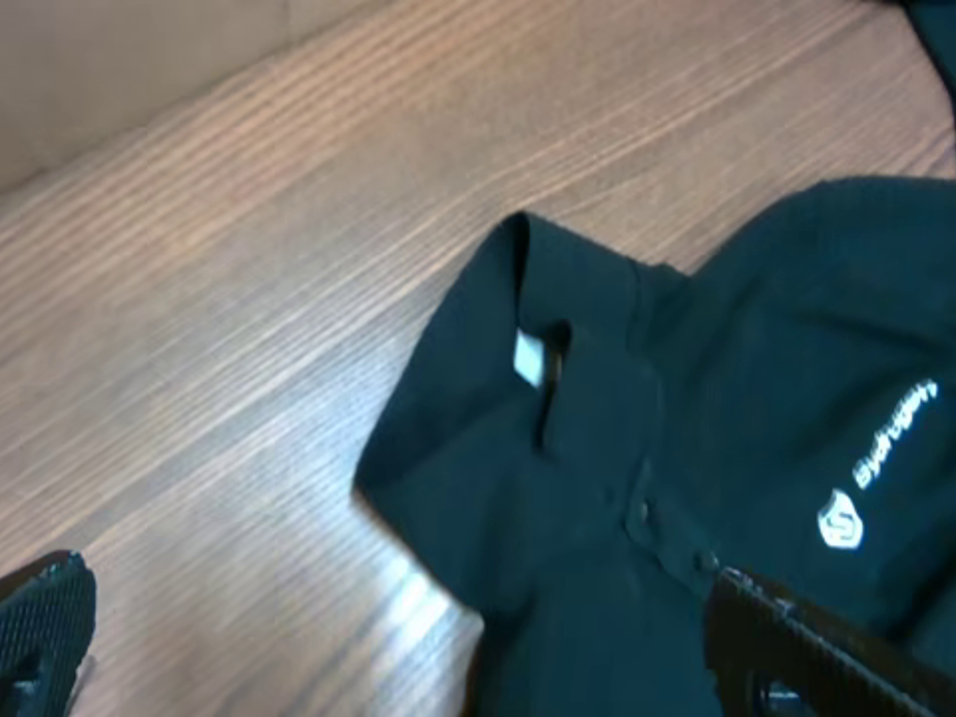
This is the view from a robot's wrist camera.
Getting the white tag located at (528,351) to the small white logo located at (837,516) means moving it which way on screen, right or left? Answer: right
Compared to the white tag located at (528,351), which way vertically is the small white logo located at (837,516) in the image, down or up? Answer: down
